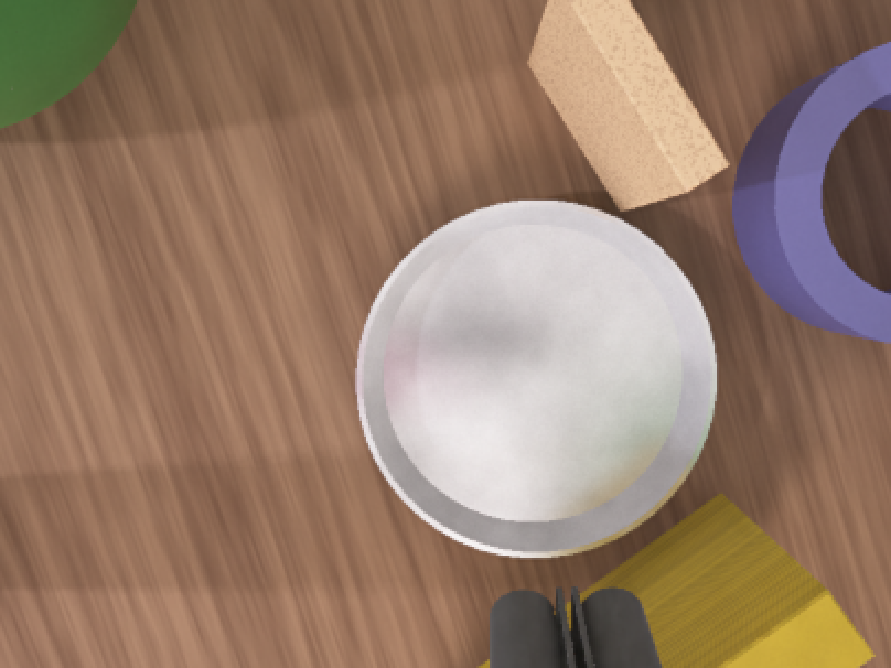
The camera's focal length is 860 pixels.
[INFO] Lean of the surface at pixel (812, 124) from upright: 90°
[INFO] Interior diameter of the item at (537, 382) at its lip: 0.136 meters
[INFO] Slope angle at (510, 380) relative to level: 0°
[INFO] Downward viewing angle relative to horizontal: 85°
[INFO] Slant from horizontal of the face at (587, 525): 70°
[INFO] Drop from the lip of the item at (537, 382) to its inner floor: 0.019 meters
